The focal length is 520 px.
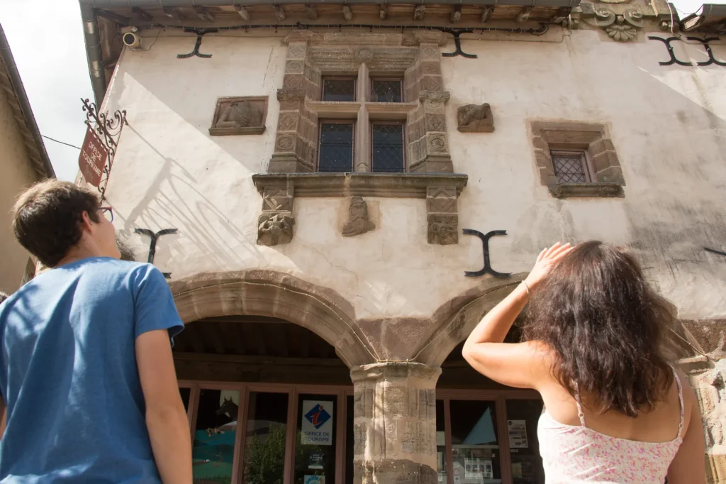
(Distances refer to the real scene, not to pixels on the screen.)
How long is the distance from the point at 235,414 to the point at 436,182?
3483 mm

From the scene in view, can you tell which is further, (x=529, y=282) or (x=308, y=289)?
(x=308, y=289)

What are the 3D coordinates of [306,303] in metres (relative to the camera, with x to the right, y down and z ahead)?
(-0.45, 0.49, 4.19)

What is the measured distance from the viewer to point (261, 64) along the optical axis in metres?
5.55

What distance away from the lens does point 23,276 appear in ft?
22.3

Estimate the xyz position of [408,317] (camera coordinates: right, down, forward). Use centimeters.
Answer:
(35, 59, 407)

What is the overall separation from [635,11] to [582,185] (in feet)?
8.90

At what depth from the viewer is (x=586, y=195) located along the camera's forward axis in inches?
185

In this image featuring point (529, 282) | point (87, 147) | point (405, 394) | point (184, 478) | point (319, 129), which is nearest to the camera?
point (184, 478)

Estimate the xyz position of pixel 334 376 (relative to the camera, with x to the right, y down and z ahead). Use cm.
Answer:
(-33, 154, 597)

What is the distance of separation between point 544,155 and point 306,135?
2290mm

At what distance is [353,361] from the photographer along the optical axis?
3988 mm

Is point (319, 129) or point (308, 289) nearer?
point (308, 289)

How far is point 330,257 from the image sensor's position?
4336mm

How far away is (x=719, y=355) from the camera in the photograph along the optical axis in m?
3.99

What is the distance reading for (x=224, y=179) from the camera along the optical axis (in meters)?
4.76

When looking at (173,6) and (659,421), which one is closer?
(659,421)

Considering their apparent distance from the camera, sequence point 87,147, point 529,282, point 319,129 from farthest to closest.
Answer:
point 319,129, point 87,147, point 529,282

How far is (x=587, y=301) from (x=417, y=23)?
5234 millimetres

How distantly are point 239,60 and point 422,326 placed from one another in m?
3.51

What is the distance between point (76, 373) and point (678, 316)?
14.5 ft

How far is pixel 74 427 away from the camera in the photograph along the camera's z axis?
1.05 metres

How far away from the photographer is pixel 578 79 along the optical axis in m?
5.46
